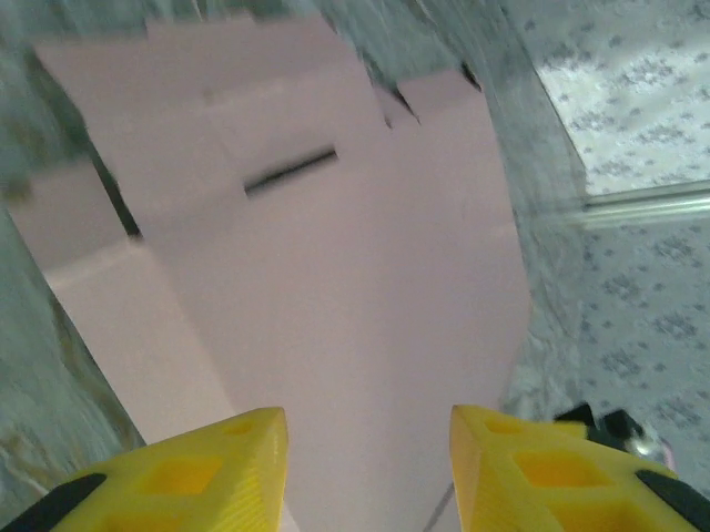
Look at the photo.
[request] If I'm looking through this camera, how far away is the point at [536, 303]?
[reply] Around 444 mm.
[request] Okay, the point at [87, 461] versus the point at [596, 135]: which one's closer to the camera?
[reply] The point at [87, 461] is closer to the camera.
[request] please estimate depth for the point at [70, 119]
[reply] The depth is 133 mm.
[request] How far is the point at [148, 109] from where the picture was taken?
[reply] Roughly 152 mm.
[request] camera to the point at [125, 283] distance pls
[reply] About 143 mm.
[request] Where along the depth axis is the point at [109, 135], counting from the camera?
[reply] Approximately 142 mm.
